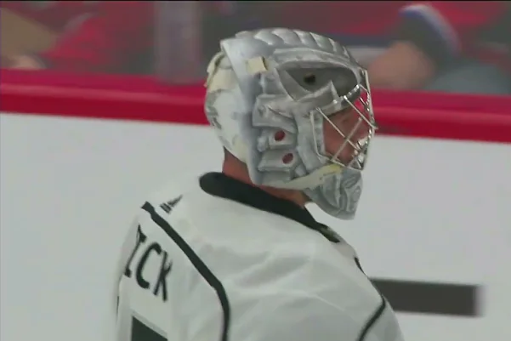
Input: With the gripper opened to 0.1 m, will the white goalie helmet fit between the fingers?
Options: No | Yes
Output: No
